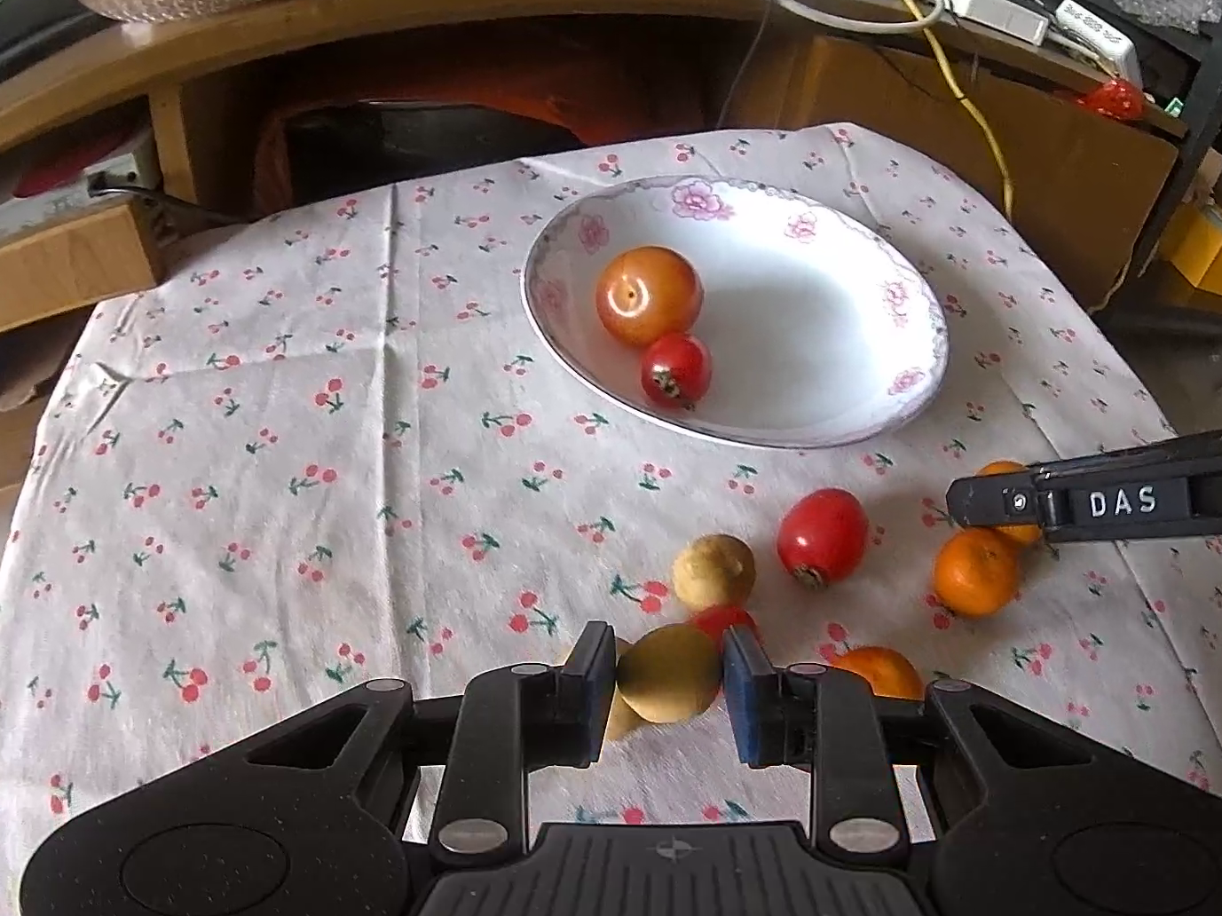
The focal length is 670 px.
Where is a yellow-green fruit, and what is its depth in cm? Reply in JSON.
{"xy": [716, 570], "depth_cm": 20.0}
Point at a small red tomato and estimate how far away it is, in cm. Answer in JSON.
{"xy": [824, 530], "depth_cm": 21.2}
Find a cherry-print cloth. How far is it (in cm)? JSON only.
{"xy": [317, 461], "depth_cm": 22.8}
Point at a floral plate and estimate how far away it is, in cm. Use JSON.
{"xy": [824, 334], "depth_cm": 29.9}
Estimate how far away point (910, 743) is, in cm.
8.9
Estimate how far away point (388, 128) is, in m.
0.380
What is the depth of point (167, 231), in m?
0.289
